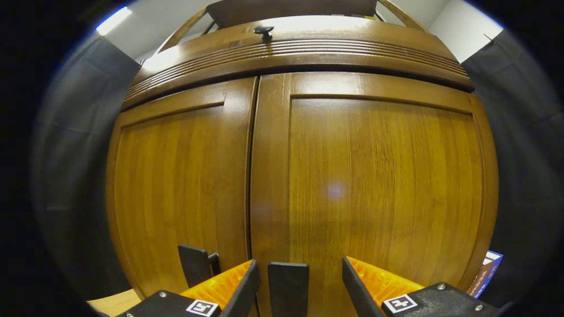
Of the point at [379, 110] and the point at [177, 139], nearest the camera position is the point at [379, 110].
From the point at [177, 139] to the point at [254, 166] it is 11.1 cm.
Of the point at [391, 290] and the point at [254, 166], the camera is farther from the point at [254, 166].
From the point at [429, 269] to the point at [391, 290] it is 10.7 cm.
